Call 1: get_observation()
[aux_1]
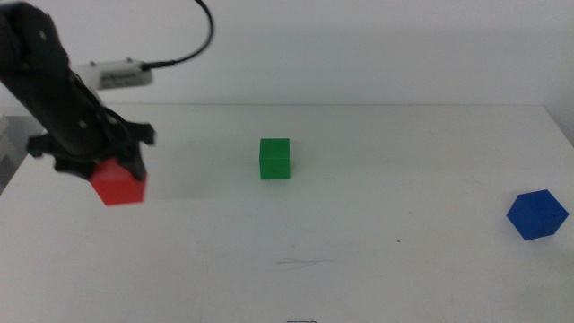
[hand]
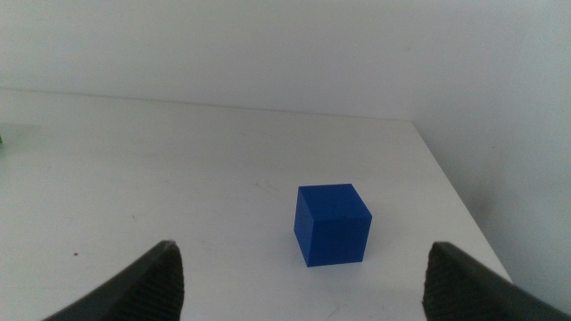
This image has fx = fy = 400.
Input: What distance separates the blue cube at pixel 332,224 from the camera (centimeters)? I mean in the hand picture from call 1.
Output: 32.6 cm
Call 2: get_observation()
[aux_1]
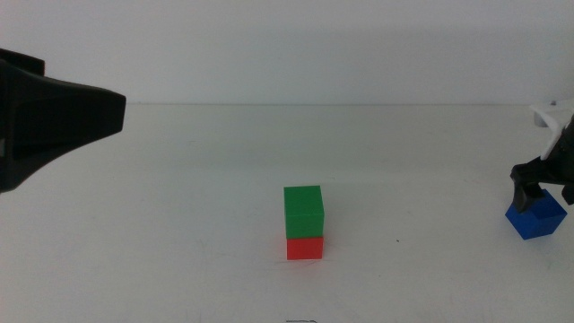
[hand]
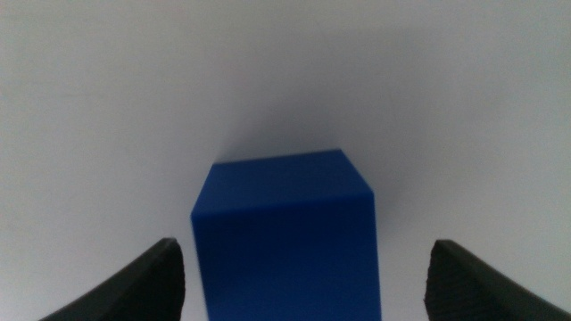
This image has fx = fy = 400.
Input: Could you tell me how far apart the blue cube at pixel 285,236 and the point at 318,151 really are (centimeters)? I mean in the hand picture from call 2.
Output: 5.5 cm
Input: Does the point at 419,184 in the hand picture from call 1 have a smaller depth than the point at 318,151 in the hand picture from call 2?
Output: no
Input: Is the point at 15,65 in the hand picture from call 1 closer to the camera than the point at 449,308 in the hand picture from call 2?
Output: no
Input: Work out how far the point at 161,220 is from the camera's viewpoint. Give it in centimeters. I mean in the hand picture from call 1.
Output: 38.1 cm
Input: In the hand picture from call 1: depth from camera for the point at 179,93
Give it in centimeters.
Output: 63.6 cm
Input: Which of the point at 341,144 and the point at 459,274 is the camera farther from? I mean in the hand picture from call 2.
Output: the point at 341,144
